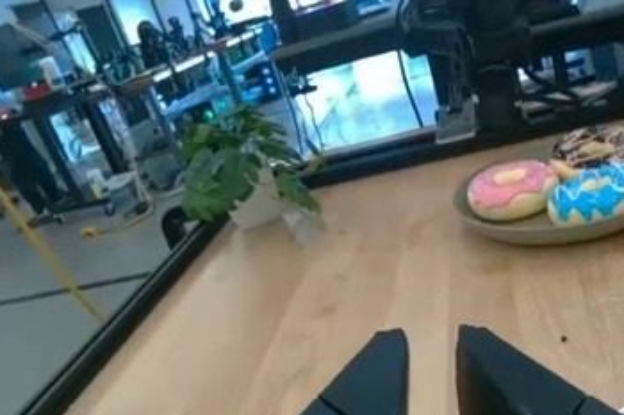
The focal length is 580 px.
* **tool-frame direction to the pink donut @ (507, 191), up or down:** down
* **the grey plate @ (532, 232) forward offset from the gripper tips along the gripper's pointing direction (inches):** 12.6
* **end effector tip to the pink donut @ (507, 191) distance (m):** 0.403
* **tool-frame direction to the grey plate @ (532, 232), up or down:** down
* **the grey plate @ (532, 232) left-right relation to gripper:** right
